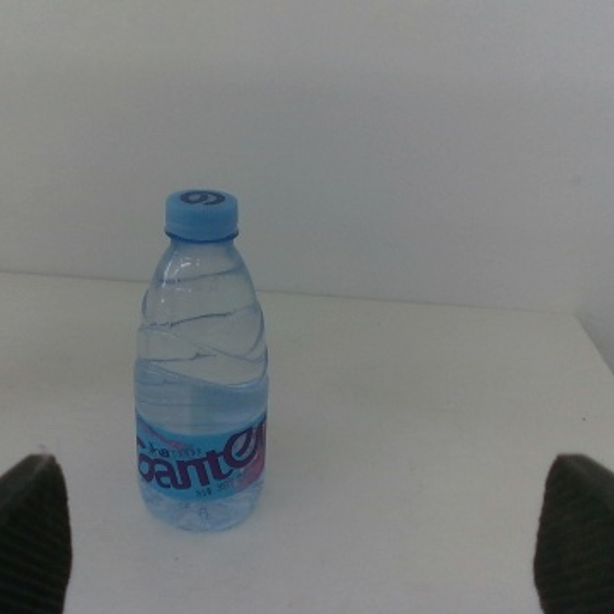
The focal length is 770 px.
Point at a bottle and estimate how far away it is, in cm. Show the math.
Position in the image: (202, 350)
Edges: (137, 360), (266, 360)
Size in pixels = 266 - 137 = 129 px
True size ~ 5.9 cm
Distance from the camera = focal length * true size / size in pixels = 770 * 5.9 / 129 = 35.2 cm
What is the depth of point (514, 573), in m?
0.369
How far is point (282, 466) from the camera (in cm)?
43.2
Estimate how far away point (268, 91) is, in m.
0.584
